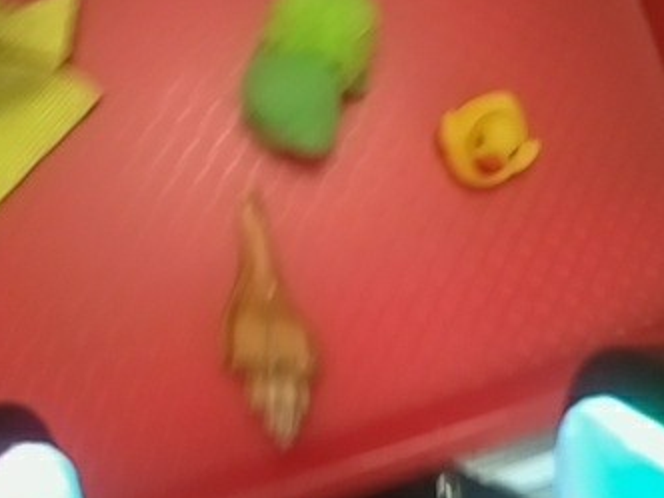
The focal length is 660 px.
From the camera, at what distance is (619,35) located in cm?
25.4

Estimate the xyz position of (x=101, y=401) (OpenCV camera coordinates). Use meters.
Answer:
(-0.082, 0.054, 0.233)

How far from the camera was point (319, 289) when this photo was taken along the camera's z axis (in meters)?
0.241

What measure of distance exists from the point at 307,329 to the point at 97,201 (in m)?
0.089

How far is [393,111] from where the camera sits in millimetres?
245

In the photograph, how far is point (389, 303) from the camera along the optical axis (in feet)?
0.795

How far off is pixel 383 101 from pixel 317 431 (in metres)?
0.123

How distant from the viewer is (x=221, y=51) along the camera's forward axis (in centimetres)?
24.1

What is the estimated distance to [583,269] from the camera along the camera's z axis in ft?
0.815

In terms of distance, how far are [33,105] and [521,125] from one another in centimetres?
17.6

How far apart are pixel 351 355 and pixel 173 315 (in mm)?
65

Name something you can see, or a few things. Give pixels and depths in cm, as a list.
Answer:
- green animal [313,59]: 21.0 cm

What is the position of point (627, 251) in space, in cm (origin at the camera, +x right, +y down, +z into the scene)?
(11.3, 0.1, 25.0)

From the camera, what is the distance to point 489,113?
0.761ft

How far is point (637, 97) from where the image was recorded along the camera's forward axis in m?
0.254
